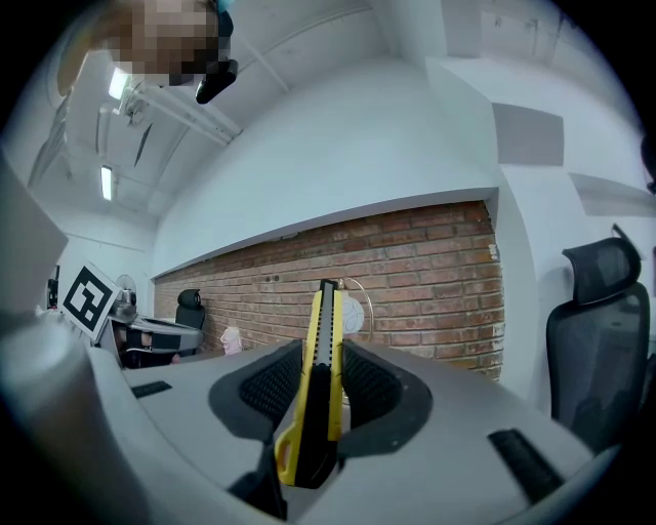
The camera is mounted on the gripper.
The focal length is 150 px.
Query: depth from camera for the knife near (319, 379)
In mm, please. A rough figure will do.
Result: approximately 96 mm
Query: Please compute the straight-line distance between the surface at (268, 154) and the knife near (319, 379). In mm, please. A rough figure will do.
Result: approximately 1213 mm
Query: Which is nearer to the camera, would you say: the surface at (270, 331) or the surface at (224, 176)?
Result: the surface at (270, 331)
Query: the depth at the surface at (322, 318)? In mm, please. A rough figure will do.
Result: approximately 123 mm
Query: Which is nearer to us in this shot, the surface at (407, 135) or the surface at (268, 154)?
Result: the surface at (407, 135)
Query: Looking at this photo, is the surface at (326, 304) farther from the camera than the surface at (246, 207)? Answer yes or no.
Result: no
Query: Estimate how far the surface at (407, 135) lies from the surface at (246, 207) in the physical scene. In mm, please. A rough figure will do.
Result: approximately 940 mm
